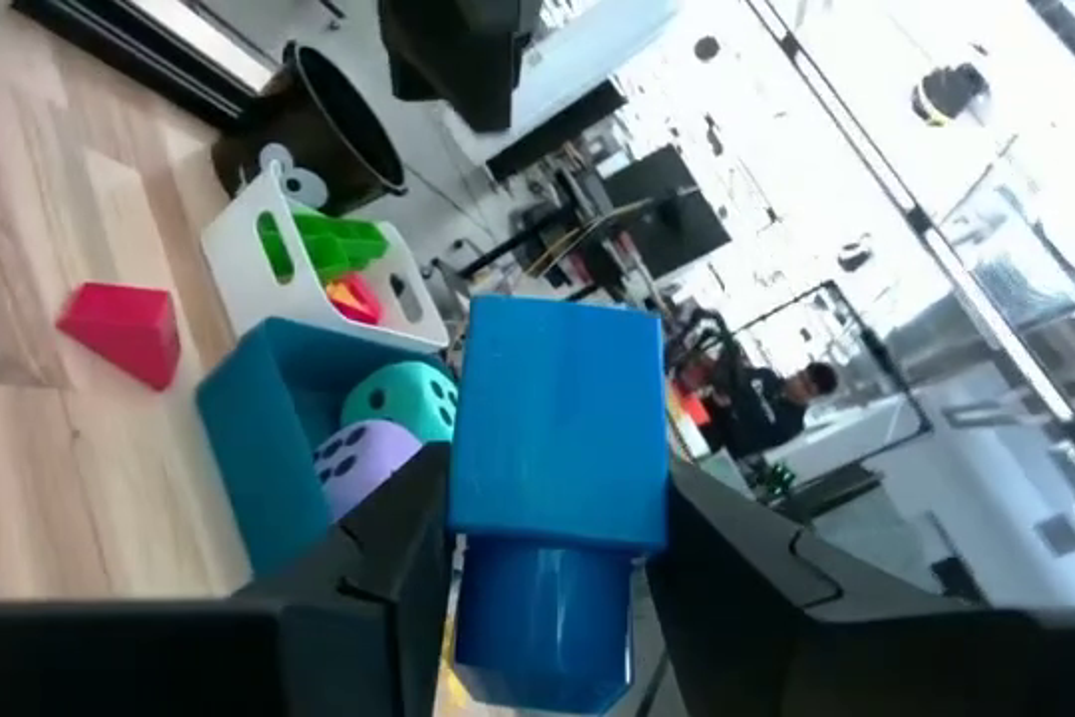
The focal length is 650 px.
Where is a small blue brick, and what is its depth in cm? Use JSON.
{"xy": [558, 459], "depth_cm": 9.3}
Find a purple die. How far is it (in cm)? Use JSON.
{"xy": [373, 447], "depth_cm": 38.8}
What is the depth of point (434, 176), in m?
5.140
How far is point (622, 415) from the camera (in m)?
0.097
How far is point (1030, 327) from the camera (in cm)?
346.1
